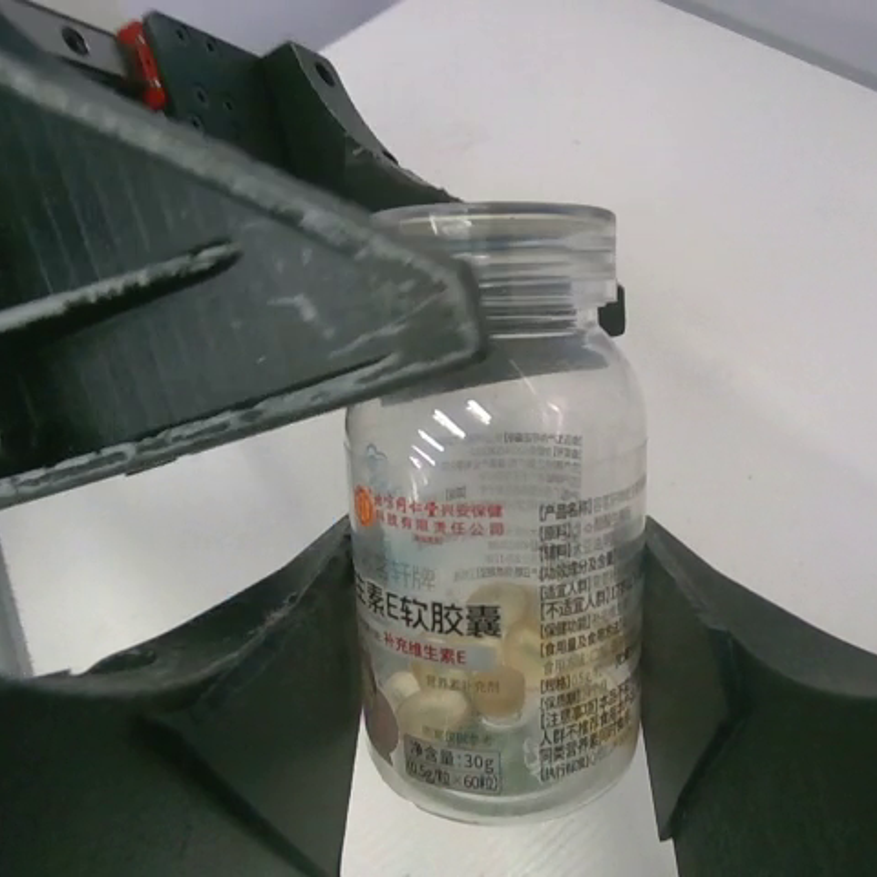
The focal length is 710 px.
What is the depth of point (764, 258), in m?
0.47
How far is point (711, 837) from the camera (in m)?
0.09
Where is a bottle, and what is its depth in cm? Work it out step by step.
Pixel: (497, 475)
Edge pixels: (496, 203), (496, 821)
Apparent size = 821 - 203 = 618 px
Physical size ~ 9.1 cm
Depth = focal length * physical size / apparent size = 710 * 9.1 / 618 = 10.5 cm
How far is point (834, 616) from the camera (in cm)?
34.3
